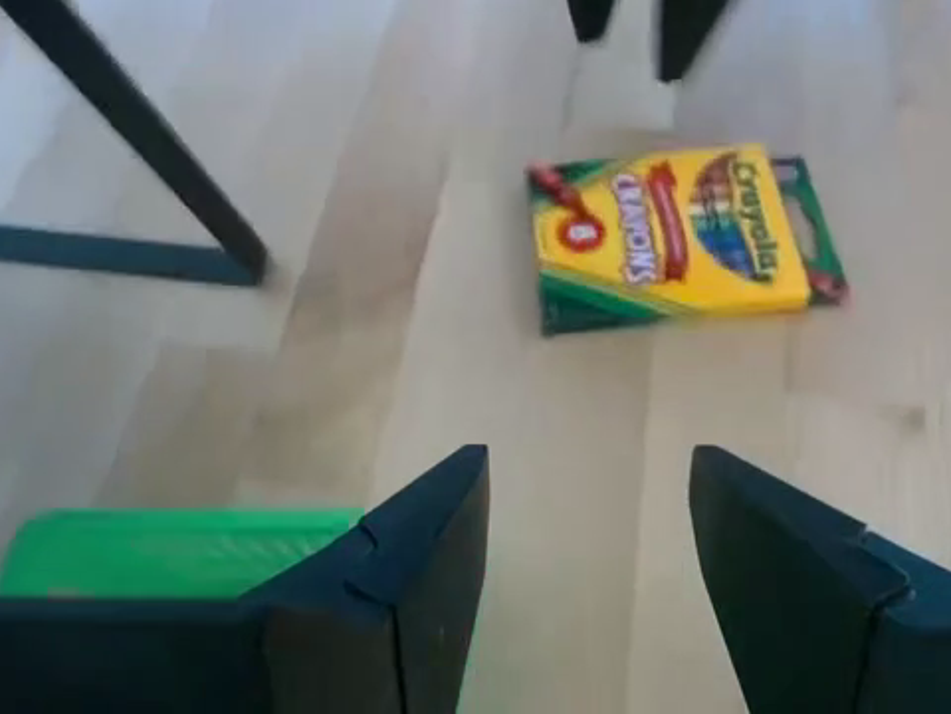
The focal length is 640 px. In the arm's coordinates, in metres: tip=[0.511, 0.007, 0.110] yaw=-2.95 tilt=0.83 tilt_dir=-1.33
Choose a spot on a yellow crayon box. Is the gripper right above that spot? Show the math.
Yellow crayon box: pixel (662, 227)
Where the gripper would land: (578, 577)
Error right in the picture ≈ 0.035 m
Error up in the picture ≈ 0.125 m
Picture right, in the arm's axes = (cos(yaw), sin(yaw)) = (cos(-2.95), sin(-2.95)) = (-0.982, -0.190)
Picture up, in the arm's axes = (-sin(yaw), cos(yaw)) = (0.190, -0.982)
Move = error right · picture right + error up · picture up = 0.035 · (-0.982, -0.190) + 0.125 · (0.190, -0.982) = (-0.011, -0.129) m
Goal = tip + move = (0.511, 0.007) + (-0.011, -0.129) = (0.500, -0.122) m
Length of the move = √((-0.011)² + (-0.129)²) = 0.129 m
Lined up (within 0.02 m)? 0.129 ≥ 0.02, so no
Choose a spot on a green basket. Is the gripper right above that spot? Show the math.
Green basket: pixel (84, 554)
Where the gripper would land: (578, 577)
Error right in the picture ≈ -0.133 m
Error up in the picture ≈ -0.002 m
Picture right, in the arm's axes = (cos(yaw), sin(yaw)) = (cos(-2.95), sin(-2.95)) = (-0.982, -0.190)
Picture up, in the arm's axes = (-sin(yaw), cos(yaw)) = (0.190, -0.982)
Move = error right · picture right + error up · picture up = -0.133 · (-0.982, -0.190) + (-0.002) · (0.190, -0.982) = (0.130, 0.027) m
Goal = tip + move = (0.511, 0.007) + (0.130, 0.027) = (0.641, 0.034) m
Length of the move = √(0.130² + 0.027²) = 0.133 m
Lined up (within 0.02 m)? 0.133 ≥ 0.02, so no
